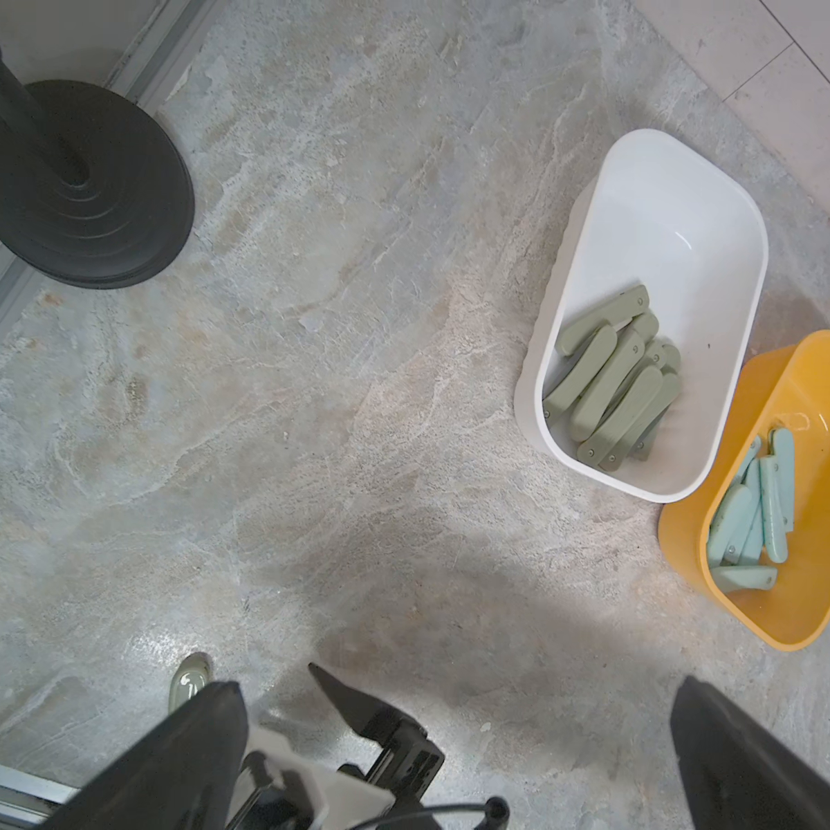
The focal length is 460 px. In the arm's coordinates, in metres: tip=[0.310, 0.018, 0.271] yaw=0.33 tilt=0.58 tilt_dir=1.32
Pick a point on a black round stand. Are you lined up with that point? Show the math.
Black round stand: pixel (99, 232)
Going straight down, the gripper lands at: (344, 510)
Gap right in the picture ≈ -0.143 m
Gap up in the picture ≈ 0.166 m
Picture right, in the arm's axes = (cos(yaw), sin(yaw)) = (cos(0.33), sin(0.33)) = (0.946, 0.324)
Picture up, in the arm's axes = (-sin(yaw), cos(yaw)) = (-0.324, 0.946)
Move = gap right × picture right + gap up × picture up = -0.143 × (0.946, 0.324) + 0.166 × (-0.324, 0.946) = (-0.189, 0.111) m
Target = tip + move = (0.310, 0.018) + (-0.189, 0.111) = (0.121, 0.129) m
Distance to move = √((-0.189)² + 0.111²) = 0.219 m
Lined up (within 0.02 m)? 0.219 ≥ 0.02, so no
